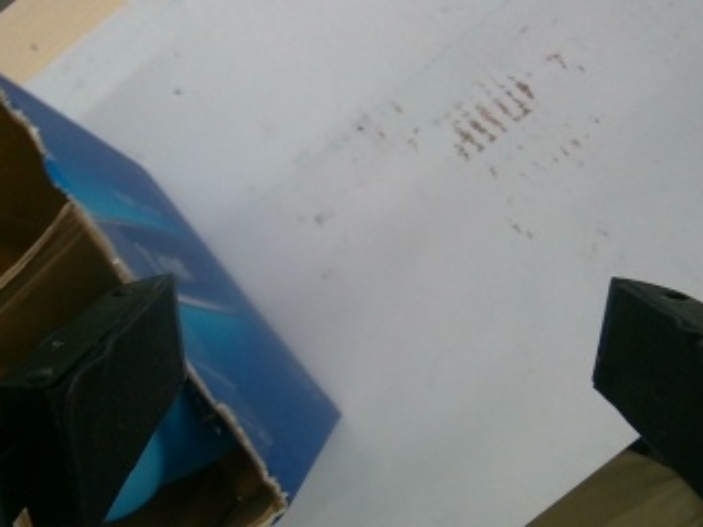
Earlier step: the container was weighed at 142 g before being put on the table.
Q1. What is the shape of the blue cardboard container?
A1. Rectangular, with an open end

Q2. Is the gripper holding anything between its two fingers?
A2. No, its fingers are wide apart

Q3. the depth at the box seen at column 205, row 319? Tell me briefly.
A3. Estimated at 23.9cm.

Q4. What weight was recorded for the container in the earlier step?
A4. 142 g

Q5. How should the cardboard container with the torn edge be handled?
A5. Grip gently, avoid crushing it

